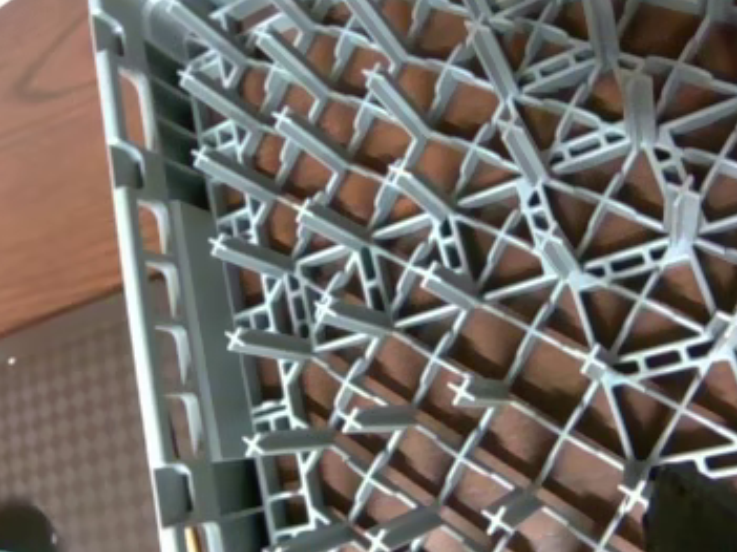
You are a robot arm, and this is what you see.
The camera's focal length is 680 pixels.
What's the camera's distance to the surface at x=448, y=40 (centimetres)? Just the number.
41.5
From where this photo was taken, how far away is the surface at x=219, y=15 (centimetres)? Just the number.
47.4
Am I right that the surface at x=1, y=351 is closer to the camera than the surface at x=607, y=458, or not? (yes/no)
no
